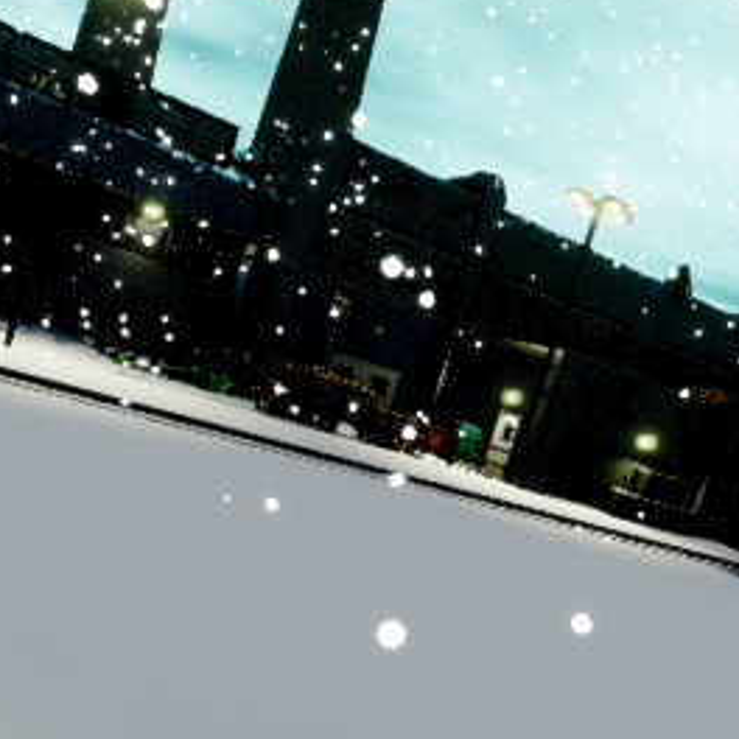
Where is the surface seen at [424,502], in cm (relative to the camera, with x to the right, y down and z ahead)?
(139, 333, 2162)

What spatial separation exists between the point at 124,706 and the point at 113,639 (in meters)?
1.31

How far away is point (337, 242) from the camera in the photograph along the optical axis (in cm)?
3590

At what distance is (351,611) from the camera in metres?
10.4

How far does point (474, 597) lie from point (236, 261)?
103 ft

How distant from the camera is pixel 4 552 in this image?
9.18 m

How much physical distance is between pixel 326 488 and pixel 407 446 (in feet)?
39.5

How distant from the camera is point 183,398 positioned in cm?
2550

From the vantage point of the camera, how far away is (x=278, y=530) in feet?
45.2

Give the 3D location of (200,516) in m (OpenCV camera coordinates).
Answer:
(-2.36, 2.20, 13.19)

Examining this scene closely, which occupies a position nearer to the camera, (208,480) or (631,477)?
(208,480)

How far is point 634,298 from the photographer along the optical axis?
40.4 m

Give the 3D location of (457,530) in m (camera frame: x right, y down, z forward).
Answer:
(1.94, 3.52, 18.87)

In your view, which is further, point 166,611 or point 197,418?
point 197,418

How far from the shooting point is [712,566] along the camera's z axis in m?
27.1

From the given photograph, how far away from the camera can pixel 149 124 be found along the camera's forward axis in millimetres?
43432

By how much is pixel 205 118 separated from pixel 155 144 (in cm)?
326

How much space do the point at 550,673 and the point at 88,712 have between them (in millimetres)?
5822

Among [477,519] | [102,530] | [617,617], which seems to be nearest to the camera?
[102,530]

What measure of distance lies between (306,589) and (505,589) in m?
4.61

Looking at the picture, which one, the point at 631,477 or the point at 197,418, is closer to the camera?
the point at 197,418

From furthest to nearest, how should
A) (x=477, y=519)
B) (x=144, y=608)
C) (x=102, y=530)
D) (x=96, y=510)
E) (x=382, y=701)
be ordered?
(x=477, y=519) > (x=96, y=510) > (x=102, y=530) > (x=144, y=608) > (x=382, y=701)

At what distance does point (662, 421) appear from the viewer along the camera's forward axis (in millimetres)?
32019
